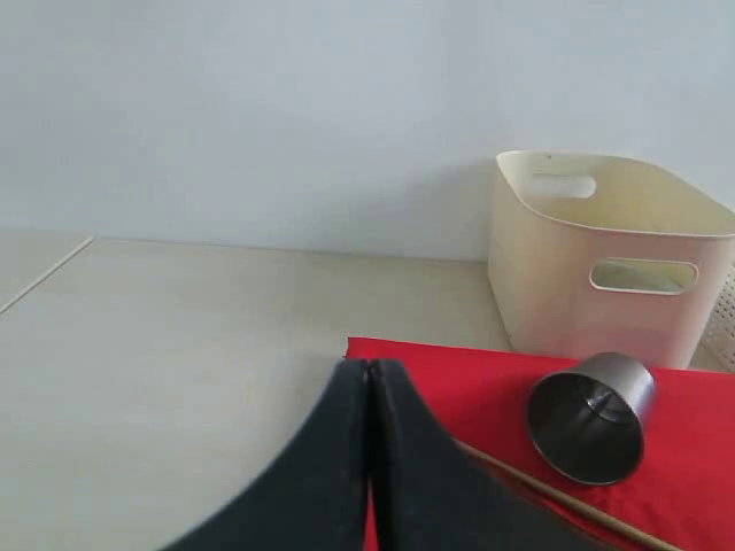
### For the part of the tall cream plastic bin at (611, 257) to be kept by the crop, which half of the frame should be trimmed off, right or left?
Left

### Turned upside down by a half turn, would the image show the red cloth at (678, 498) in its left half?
Yes

